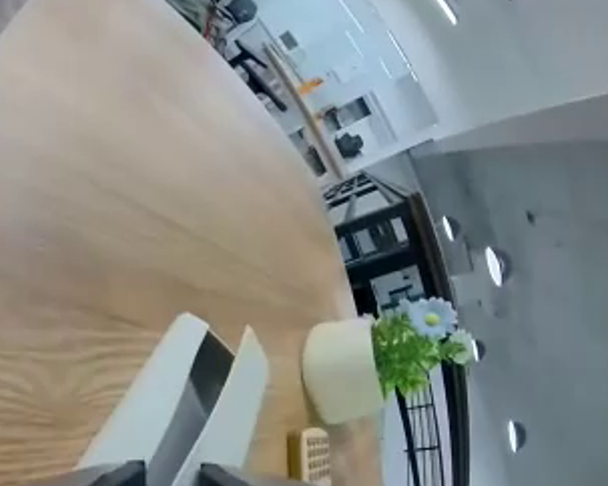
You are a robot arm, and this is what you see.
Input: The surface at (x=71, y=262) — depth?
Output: About 11.4 centimeters
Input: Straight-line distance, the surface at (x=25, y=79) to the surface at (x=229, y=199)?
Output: About 21.7 centimeters
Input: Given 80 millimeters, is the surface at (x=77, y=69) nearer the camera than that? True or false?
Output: False
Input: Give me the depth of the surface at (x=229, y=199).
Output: About 32.0 centimeters
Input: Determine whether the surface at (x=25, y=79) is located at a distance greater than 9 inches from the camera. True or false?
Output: False
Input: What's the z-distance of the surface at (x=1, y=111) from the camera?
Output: About 10.5 centimeters
